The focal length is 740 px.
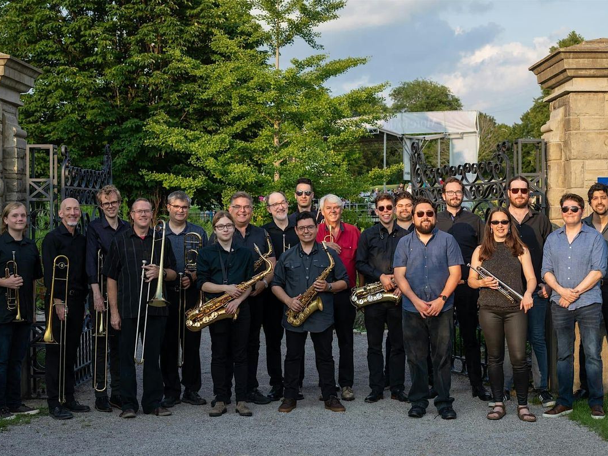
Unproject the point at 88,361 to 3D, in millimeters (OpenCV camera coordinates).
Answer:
(-2516, 1557, 8663)

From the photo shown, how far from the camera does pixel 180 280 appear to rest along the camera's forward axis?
7222 mm

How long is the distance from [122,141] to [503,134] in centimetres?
3649

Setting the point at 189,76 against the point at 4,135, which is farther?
the point at 189,76

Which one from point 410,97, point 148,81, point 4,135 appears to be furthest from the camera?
point 410,97

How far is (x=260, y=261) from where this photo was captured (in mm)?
7257

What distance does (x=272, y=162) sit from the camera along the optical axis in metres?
21.1

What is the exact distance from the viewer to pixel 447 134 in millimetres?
30763

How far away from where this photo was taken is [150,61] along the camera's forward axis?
995 inches

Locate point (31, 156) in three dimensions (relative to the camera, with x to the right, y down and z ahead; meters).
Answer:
(-2.88, -0.76, 7.86)

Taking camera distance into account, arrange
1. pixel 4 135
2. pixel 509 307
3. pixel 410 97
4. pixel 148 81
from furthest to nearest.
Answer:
pixel 410 97 → pixel 148 81 → pixel 4 135 → pixel 509 307

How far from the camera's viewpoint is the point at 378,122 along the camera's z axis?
25111 mm

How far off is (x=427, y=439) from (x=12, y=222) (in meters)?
4.16

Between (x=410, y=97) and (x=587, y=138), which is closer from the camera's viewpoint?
(x=587, y=138)

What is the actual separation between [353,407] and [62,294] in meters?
2.94

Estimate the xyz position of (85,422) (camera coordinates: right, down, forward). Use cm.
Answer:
(-197, 175, 670)

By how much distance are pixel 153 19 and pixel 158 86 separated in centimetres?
260

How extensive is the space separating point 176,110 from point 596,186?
2098cm

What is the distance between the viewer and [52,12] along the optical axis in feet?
86.4

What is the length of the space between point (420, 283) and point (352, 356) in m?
1.23

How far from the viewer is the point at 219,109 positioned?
84.6 feet

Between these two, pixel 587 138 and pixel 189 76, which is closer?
pixel 587 138

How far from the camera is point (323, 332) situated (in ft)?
23.0
